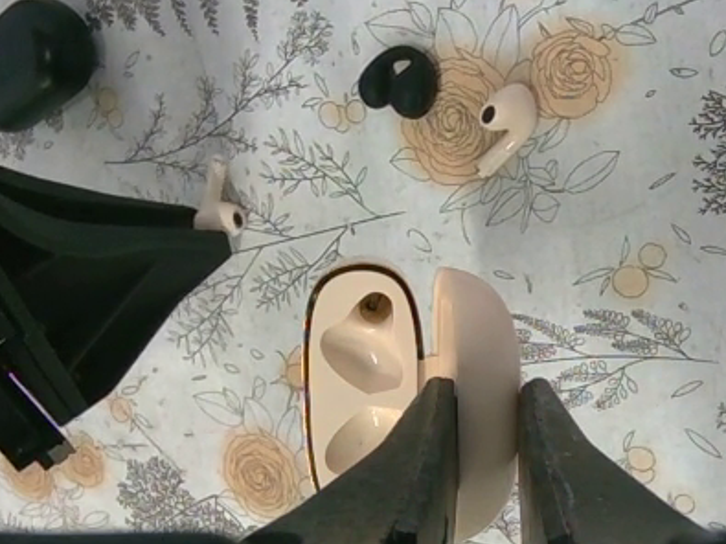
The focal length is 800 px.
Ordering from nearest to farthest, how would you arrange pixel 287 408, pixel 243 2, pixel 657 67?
pixel 657 67
pixel 243 2
pixel 287 408

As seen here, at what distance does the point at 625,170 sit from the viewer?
23.6cm

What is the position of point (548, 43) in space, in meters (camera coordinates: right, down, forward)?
(0.057, -0.070, 0.241)

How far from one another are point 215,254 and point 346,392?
159mm

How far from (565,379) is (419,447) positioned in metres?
0.167

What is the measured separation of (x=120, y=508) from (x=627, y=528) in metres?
0.356

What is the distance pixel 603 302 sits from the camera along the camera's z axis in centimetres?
24.7

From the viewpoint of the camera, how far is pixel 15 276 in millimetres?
232

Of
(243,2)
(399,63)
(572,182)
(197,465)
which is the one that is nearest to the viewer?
(572,182)

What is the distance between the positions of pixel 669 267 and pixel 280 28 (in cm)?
15.9

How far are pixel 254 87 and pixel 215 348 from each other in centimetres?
10.7

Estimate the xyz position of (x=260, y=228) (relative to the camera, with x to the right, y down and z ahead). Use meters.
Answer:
(-0.038, -0.016, 0.314)

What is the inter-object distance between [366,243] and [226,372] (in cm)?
9.0

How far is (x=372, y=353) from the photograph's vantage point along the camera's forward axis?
156 mm

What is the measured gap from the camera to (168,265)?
0.286 meters

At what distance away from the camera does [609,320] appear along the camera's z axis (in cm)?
24.8

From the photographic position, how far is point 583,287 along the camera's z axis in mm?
250

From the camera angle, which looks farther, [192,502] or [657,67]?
[192,502]

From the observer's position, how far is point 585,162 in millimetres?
242

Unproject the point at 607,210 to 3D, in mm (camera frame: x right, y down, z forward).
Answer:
(76, -19, 241)

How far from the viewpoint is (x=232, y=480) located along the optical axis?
35.0 centimetres

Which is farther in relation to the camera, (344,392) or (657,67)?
(657,67)

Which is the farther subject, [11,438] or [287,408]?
[287,408]
